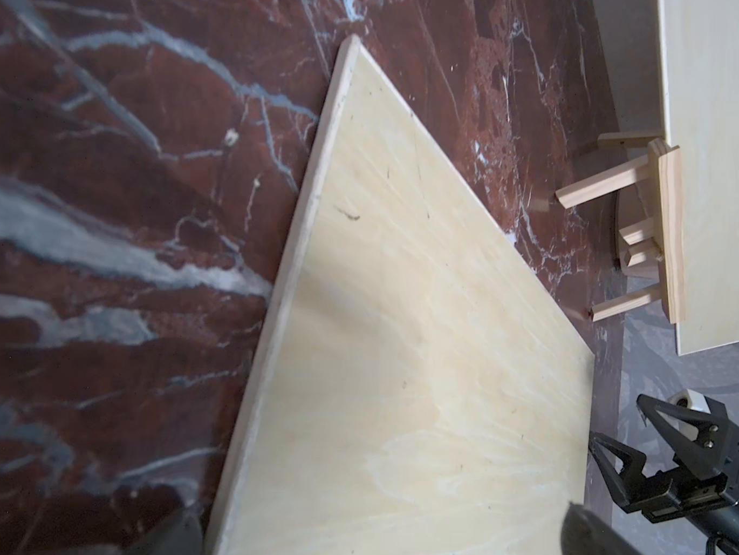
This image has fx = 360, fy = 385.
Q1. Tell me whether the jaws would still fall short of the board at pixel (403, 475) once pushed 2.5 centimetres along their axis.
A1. yep

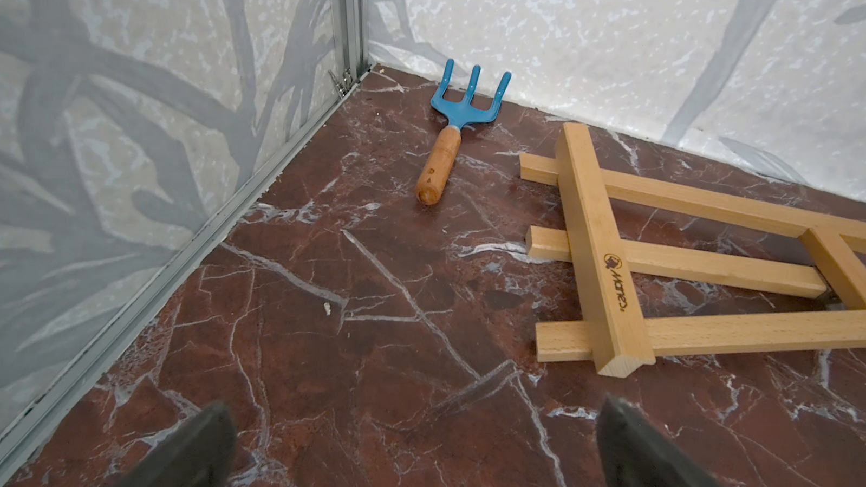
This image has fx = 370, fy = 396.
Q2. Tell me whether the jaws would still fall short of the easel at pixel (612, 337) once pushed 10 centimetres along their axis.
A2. nope

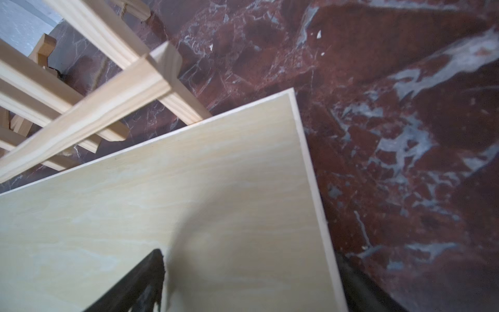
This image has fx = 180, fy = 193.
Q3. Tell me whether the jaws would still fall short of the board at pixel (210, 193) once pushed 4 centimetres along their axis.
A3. nope

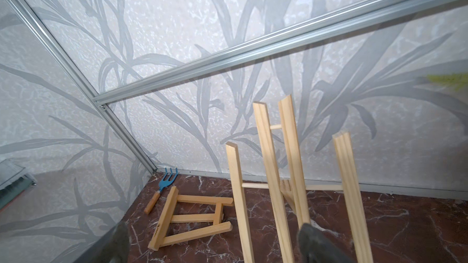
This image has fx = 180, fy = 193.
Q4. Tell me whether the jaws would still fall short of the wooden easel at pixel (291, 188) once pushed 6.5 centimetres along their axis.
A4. yep

